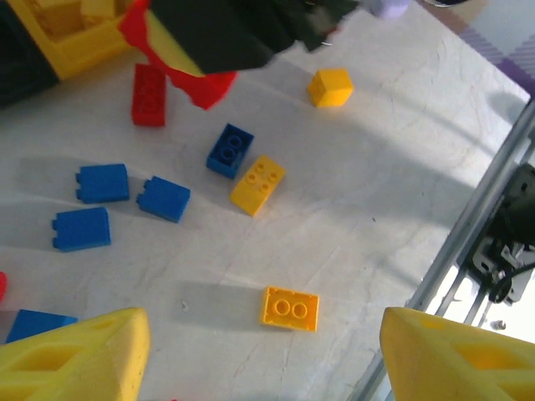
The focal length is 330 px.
<question>How far left/right, up/down and in/out from the fingertips is the small red lego located at 149,81? In mm, please. Roughly is fine.</question>
<answer>118 millimetres to the left, then 36 millimetres up, then 292 millimetres forward</answer>
<question>Is the blue brick located at 227,154 right of the gripper or left of it?</question>
<answer>left</answer>
<question>If the hand keeps moving straight where it points, how far until the fingertips are level with the blue brick located at 227,154? In mm, please. Roughly is fine.</question>
<answer>254 millimetres</answer>
